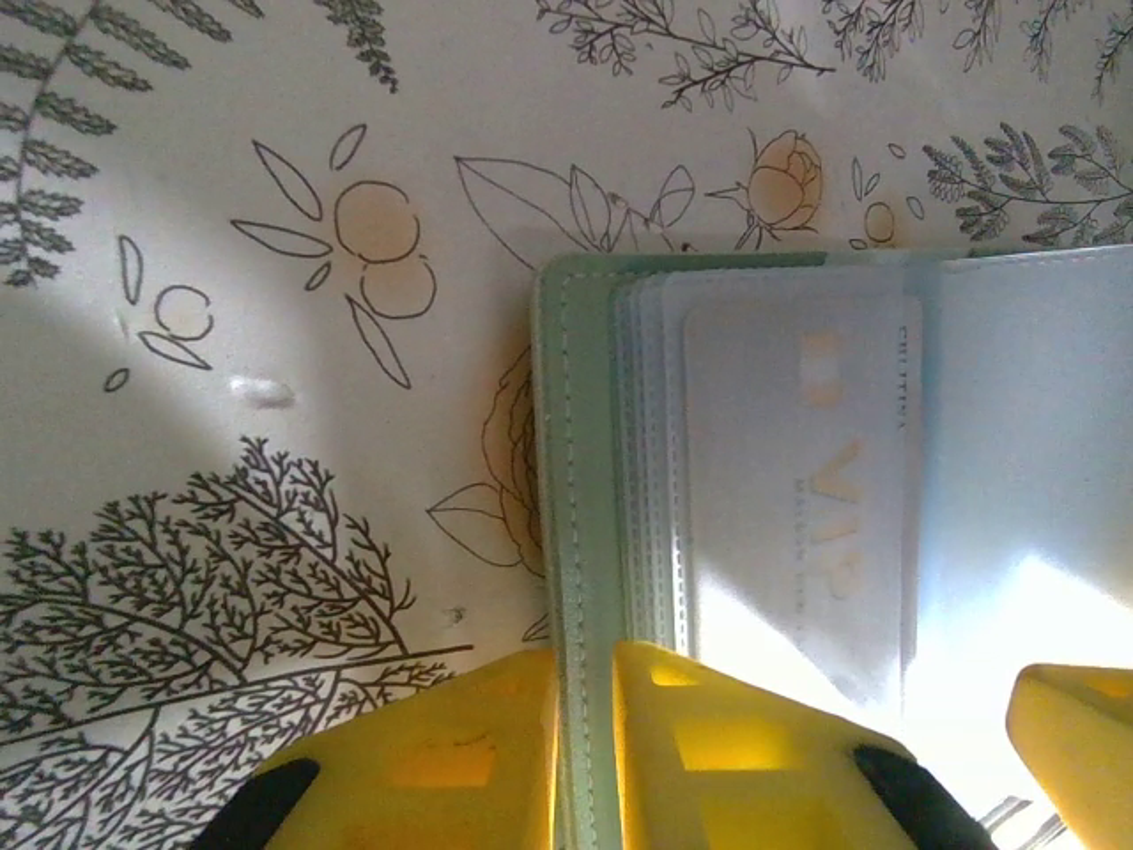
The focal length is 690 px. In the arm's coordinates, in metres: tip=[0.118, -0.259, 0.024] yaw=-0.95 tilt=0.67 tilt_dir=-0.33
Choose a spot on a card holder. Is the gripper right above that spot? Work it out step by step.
Card holder: at (576, 533)
Where the gripper would land: (569, 667)
Gap right in the picture ≈ 0.001 m
Gap up in the picture ≈ 0.019 m
Picture right, in the arm's axes = (cos(yaw), sin(yaw)) = (cos(-0.95), sin(-0.95)) = (0.582, -0.813)
Picture up, in the arm's axes = (-sin(yaw), cos(yaw)) = (0.813, 0.582)
Move = gap right · picture right + gap up · picture up = 0.001 · (0.582, -0.813) + 0.019 · (0.813, 0.582) = (0.016, 0.010) m
Target = tip + move = (0.118, -0.259) + (0.016, 0.010) = (0.134, -0.249) m
Distance to move = √(0.016² + 0.010²) = 0.019 m
Lined up (within 0.02 m)? 0.019 < 0.02, so yes
